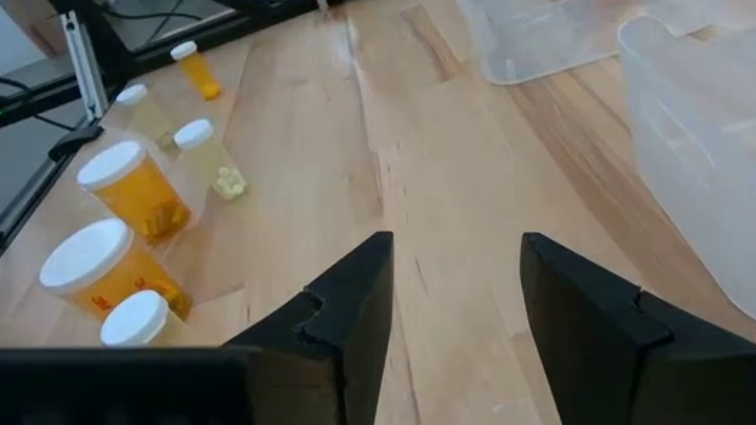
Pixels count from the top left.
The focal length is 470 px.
Moving your eyes downward from the top of the picture, which do you hit first: the white cap at (x=89, y=252) or the small pale bottle at (x=208, y=158)?
the small pale bottle
Moving the white cap at (x=89, y=252) only sideways to close the gap with the small pale bottle at (x=208, y=158), does it go left or right?
right
If this photo were rotated 90 degrees counterclockwise, would the white cap at (x=89, y=252) end up nearer the top or bottom?
bottom
